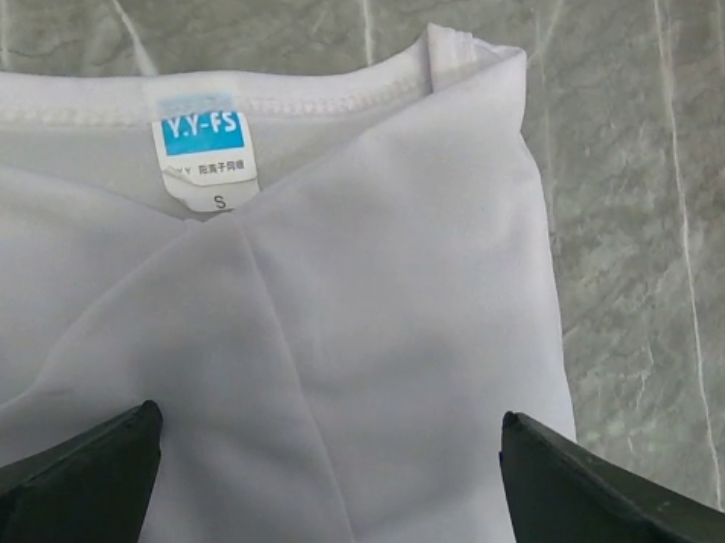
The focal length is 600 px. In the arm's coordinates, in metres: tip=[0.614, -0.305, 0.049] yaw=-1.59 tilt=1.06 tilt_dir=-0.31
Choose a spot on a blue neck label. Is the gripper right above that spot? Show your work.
Blue neck label: pixel (201, 143)
Going straight down, the gripper lands at: (301, 421)
Gap right in the picture: about -0.030 m
Gap up in the picture: about 0.075 m
Picture right, in the arm's axes = (cos(yaw), sin(yaw)) = (cos(-1.59), sin(-1.59)) = (-0.019, -1.000)
Picture up, in the arm's axes = (-sin(yaw), cos(yaw)) = (1.000, -0.019)
Move = gap right * picture right + gap up * picture up = -0.030 * (-0.019, -1.000) + 0.075 * (1.000, -0.019) = (0.076, 0.029) m
Target = tip + move = (0.614, -0.305) + (0.076, 0.029) = (0.690, -0.276) m
Distance to move = sqrt(0.076^2 + 0.029^2) = 0.081 m
Lined up (within 0.02 m)? 0.081 >= 0.02, so no
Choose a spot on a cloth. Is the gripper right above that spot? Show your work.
Cloth: pixel (323, 333)
Going straight down, the gripper lands at: (301, 421)
Gap right in the picture: about 0.005 m
Gap up in the picture: about 0.025 m
Picture right, in the arm's axes = (cos(yaw), sin(yaw)) = (cos(-1.59), sin(-1.59)) = (-0.019, -1.000)
Picture up, in the arm's axes = (-sin(yaw), cos(yaw)) = (1.000, -0.019)
Move = gap right * picture right + gap up * picture up = 0.005 * (-0.019, -1.000) + 0.025 * (1.000, -0.019) = (0.025, -0.005) m
Target = tip + move = (0.614, -0.305) + (0.025, -0.005) = (0.639, -0.310) m
Distance to move = sqrt(0.025^2 + (-0.005)^2) = 0.025 m
Lined up (within 0.02 m)? 0.025 >= 0.02, so no
